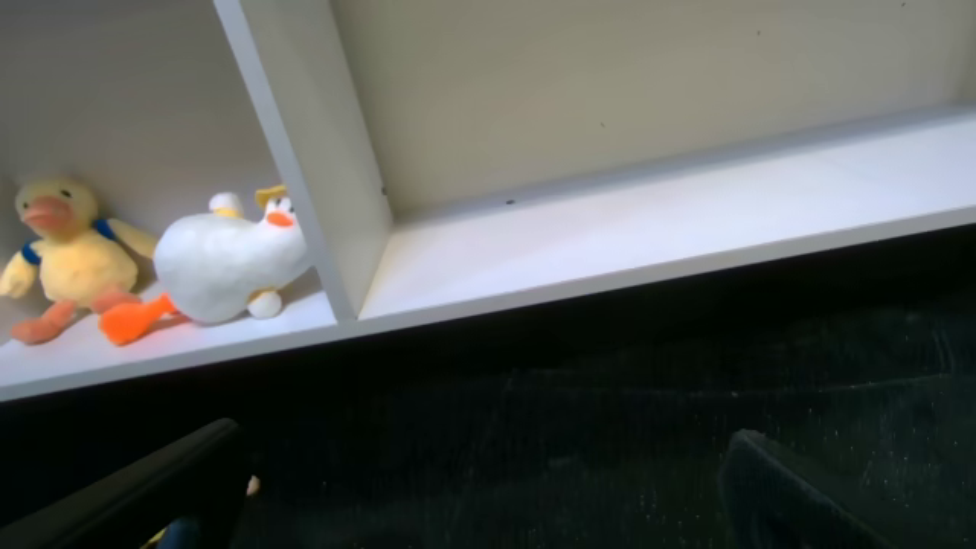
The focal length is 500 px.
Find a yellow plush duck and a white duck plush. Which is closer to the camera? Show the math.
Yellow plush duck: at (86, 267), depth ≈ 40.3 cm
White duck plush: at (229, 260), depth ≈ 33.3 cm
Comparison: 33.3 < 40.3
Closer: white duck plush
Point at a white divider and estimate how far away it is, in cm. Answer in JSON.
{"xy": [282, 32], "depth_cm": 28.8}
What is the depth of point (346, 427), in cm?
36.7
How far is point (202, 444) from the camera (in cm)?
8.4
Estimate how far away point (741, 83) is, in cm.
44.7
